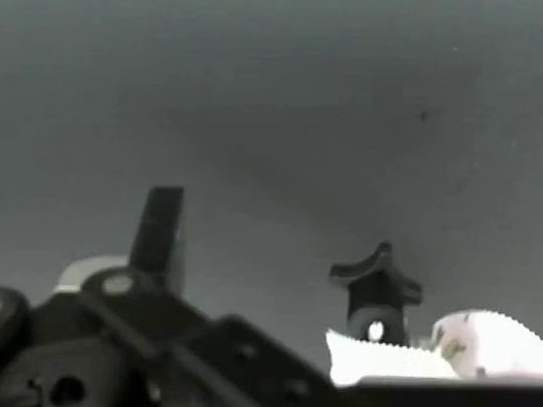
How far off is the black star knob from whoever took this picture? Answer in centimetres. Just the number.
32.1

